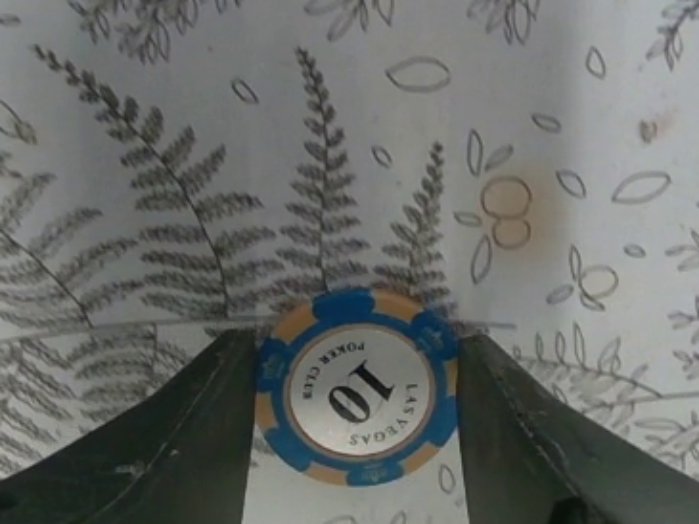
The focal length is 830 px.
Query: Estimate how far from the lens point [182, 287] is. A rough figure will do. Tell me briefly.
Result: Roughly 149 millimetres.
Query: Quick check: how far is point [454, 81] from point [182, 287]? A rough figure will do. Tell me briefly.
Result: About 60 millimetres.
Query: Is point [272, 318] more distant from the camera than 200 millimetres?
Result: Nope.
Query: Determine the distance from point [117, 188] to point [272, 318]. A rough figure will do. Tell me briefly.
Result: Roughly 36 millimetres in a straight line.
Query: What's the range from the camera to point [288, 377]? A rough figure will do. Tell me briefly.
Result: 152 millimetres, roughly.
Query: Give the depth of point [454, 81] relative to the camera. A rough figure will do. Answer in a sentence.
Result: I'd say 140 millimetres.
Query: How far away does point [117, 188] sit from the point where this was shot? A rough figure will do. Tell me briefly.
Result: Somewhere near 143 millimetres.
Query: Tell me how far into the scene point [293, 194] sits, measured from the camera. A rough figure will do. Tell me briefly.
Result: Approximately 145 millimetres.
